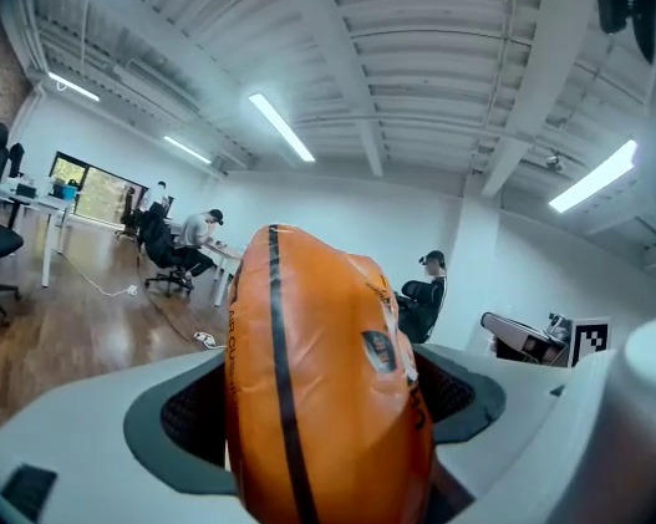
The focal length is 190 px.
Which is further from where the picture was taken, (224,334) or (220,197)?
(220,197)

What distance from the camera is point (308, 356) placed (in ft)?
0.272

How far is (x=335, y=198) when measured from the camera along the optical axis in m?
2.996

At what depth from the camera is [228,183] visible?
13.559ft

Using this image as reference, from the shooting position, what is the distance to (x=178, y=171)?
3632 mm

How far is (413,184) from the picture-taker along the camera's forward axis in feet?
8.106

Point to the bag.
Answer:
[326,395]

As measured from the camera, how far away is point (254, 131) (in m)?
2.813

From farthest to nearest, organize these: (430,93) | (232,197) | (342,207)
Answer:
(232,197) → (342,207) → (430,93)

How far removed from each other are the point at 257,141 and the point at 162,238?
262.3cm

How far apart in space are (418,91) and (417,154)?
1.021 metres

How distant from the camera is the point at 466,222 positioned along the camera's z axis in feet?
6.794

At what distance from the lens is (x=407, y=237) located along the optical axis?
2521 mm

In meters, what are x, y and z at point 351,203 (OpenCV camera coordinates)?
(0.375, -0.925, 2.880)

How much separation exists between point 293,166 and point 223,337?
9.812 ft

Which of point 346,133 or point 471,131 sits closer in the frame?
point 471,131

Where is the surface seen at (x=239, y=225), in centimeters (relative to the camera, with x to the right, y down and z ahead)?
(-191.1, -77.1, 380.3)

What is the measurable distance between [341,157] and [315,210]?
104.7cm
